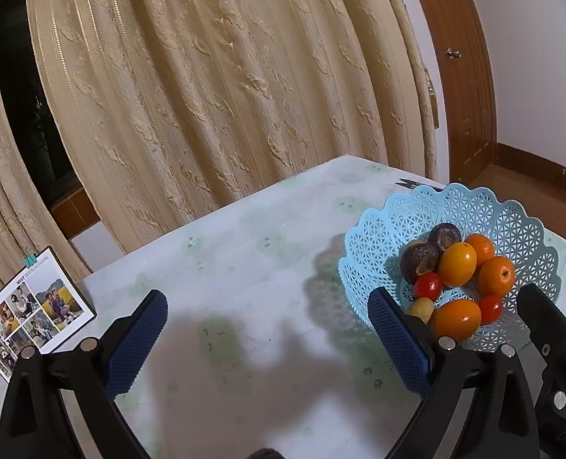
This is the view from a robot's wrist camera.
[INFO] less depth (the spot at pixel (420, 60) vs the spot at pixel (138, 118)): spot at pixel (138, 118)
[INFO] the spot at pixel (430, 39) distance from viewpoint (mm): 864
[INFO] d(the spot at pixel (262, 149), the spot at pixel (420, 60)) (mm): 697
[INFO] the spot at pixel (262, 149) depth (from camera) (mm): 670
[INFO] the spot at pixel (454, 279) depth (mm): 185
[INFO] nearer the camera, the spot at pixel (186, 227) or the spot at pixel (270, 413): spot at pixel (270, 413)
[INFO] the spot at pixel (270, 413) → the spot at pixel (186, 227) length (mm): 362
